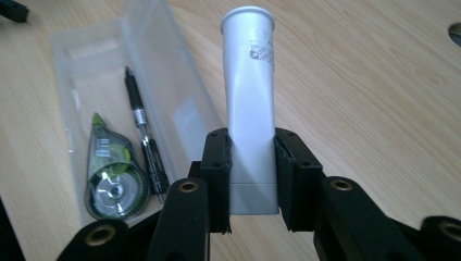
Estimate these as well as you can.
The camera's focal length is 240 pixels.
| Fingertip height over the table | 10.6 centimetres. |
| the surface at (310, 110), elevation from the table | 0.0 centimetres. |
